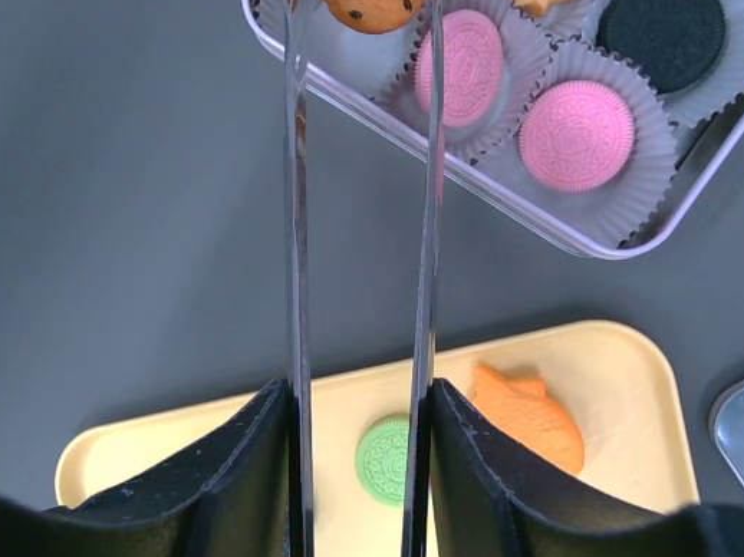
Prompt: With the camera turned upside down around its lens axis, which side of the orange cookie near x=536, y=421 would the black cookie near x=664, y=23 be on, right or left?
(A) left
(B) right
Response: A

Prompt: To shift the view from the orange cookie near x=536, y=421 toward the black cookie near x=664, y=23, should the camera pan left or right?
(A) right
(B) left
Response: A

